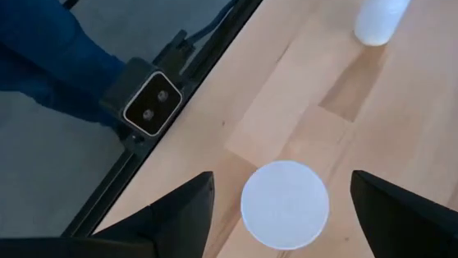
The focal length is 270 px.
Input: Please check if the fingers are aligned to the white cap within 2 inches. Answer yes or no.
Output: Yes
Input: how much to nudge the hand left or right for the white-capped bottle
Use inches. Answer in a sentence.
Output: It comes to 3.2 inches right.
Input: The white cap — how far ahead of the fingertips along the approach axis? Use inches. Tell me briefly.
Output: Estimated 0.8 inches.
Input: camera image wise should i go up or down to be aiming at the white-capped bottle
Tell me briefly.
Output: Needs to go up.
